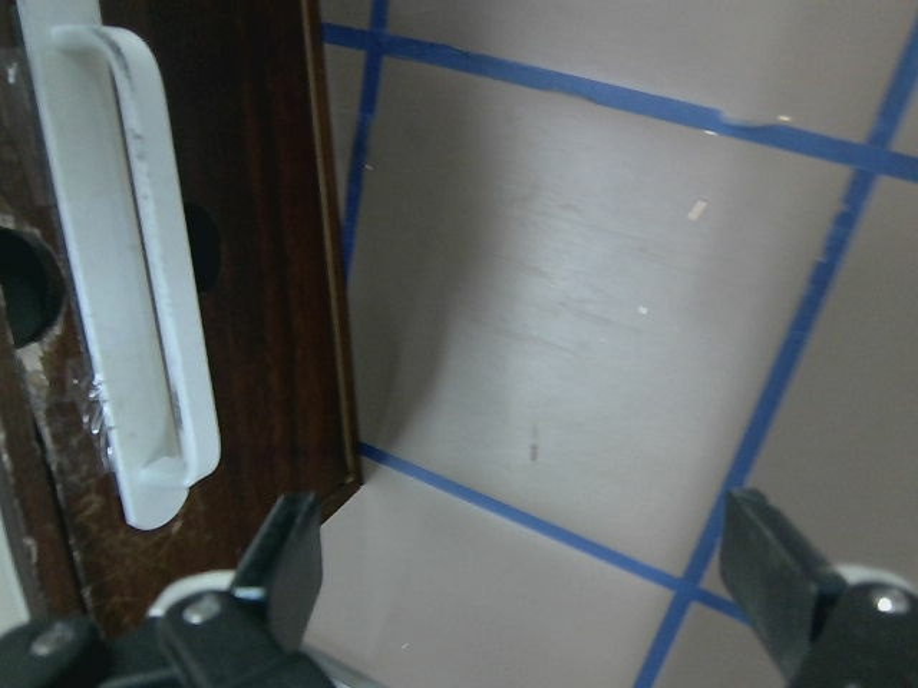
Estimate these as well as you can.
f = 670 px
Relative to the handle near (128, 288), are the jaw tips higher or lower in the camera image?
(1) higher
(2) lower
2
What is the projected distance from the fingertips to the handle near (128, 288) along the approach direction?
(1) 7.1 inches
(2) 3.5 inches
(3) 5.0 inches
2
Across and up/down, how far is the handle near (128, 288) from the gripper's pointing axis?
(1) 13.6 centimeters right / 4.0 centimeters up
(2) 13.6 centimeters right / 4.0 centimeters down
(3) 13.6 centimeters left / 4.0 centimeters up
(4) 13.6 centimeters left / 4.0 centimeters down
3
